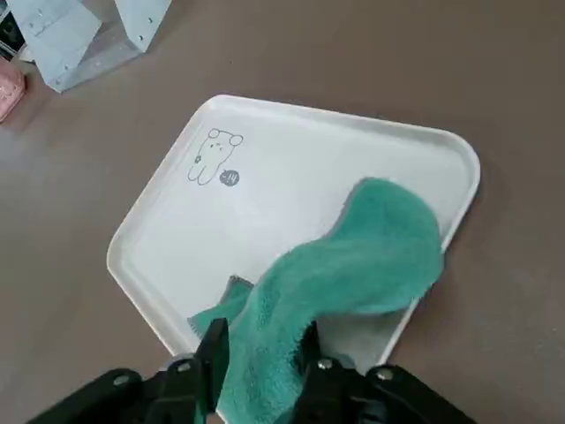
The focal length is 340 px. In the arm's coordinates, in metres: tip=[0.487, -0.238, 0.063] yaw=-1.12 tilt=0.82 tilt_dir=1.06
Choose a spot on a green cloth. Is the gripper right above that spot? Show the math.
Green cloth: pixel (354, 274)
Going straight down, the gripper lands at: (265, 333)
Offset right in the image ≈ 0.040 m
Offset up in the image ≈ 0.025 m
Image right, in the arm's axes = (cos(yaw), sin(yaw)) = (cos(-1.12), sin(-1.12)) = (0.436, -0.900)
Image up, in the arm's axes = (-sin(yaw), cos(yaw)) = (0.900, 0.436)
Move = offset right × image right + offset up × image up = 0.040 × (0.436, -0.900) + 0.025 × (0.900, 0.436) = (0.040, -0.025) m
New position = tip + move = (0.487, -0.238) + (0.040, -0.025) = (0.527, -0.263) m
Distance to move = √(0.040² + (-0.025)²) = 0.047 m
Lined up (within 0.02 m)? 0.047 ≥ 0.02, so no
